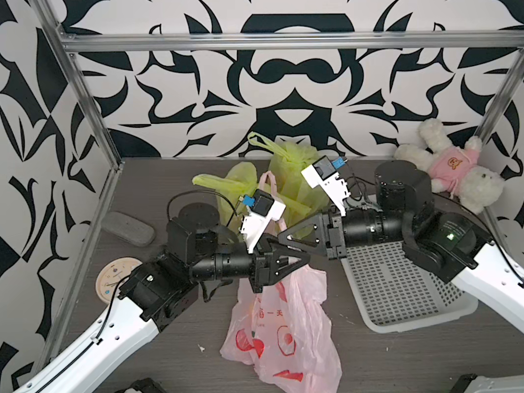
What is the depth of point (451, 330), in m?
0.780
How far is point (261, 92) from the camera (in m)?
1.089
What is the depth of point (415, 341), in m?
0.863
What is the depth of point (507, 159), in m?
1.082
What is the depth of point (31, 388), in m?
0.414
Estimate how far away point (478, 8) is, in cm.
90.4
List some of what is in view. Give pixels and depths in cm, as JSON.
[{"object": "grey oval stone", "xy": [138, 233], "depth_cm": 100.8}]
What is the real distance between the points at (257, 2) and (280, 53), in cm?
14.7
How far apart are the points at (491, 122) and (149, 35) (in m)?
1.008
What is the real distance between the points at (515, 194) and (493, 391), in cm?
64.0
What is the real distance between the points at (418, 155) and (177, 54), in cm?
76.7
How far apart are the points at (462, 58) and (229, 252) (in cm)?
86.0
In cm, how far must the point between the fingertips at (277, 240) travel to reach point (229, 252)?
7.5
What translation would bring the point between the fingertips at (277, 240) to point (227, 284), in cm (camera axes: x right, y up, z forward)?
-8.2, -7.5, 3.2
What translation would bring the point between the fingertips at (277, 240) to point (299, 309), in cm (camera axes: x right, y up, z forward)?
3.6, -12.0, 4.7
